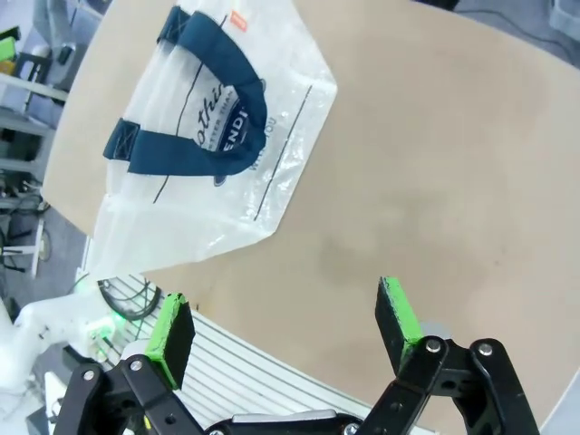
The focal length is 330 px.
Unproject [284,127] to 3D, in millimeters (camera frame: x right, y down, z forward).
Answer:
(-10, -146, 481)

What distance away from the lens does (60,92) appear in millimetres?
1517

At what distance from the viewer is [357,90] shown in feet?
1.542

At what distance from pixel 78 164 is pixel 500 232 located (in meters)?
0.861

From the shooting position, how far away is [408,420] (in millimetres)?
66

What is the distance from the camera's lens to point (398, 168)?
1.460 ft

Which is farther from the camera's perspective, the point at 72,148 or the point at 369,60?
the point at 72,148

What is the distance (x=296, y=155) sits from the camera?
49.1 cm

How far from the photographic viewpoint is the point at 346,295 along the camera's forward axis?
0.457 m

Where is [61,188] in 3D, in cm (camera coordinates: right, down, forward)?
(-57.8, -9.1, 68.1)

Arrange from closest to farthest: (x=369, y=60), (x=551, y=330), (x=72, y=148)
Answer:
(x=551, y=330) < (x=369, y=60) < (x=72, y=148)

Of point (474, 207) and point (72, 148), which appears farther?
point (72, 148)

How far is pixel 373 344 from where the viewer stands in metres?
0.440

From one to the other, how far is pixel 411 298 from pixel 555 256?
0.760 ft

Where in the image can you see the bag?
(208, 136)

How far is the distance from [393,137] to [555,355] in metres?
0.424

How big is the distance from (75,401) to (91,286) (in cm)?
89.1

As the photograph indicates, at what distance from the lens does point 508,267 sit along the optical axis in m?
0.387
